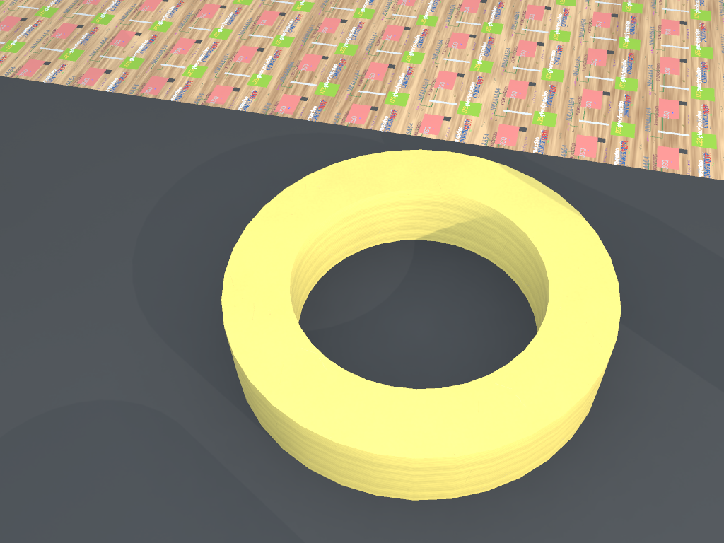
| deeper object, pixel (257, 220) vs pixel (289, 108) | pixel (289, 108) |
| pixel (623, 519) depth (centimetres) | 20.3 |
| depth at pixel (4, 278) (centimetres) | 26.5 |
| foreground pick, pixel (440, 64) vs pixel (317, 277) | pixel (317, 277) |
